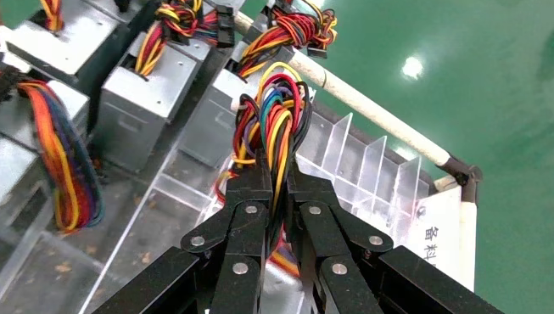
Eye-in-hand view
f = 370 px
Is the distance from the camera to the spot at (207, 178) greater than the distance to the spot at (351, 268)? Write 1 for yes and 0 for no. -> 1
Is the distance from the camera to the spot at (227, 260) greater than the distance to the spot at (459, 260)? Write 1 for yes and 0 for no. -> 0
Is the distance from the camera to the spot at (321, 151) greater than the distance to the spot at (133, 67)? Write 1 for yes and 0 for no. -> 1
